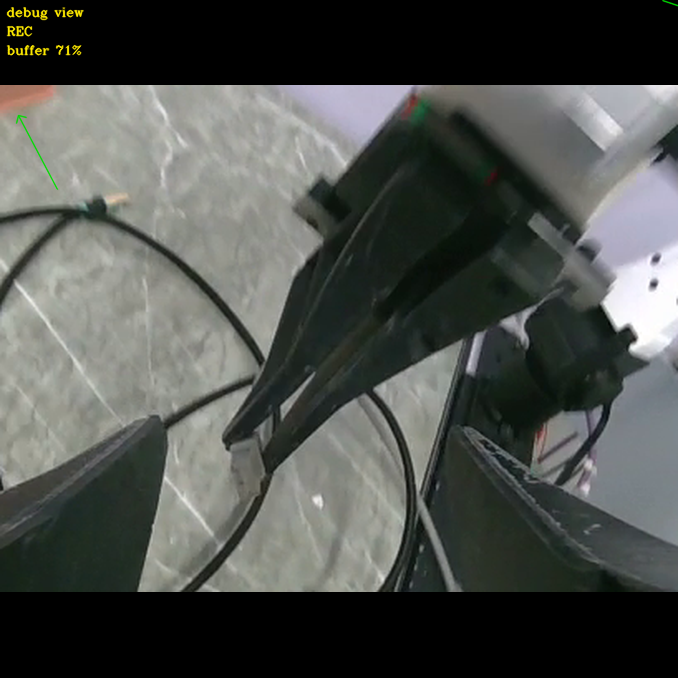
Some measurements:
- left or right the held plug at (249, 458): left
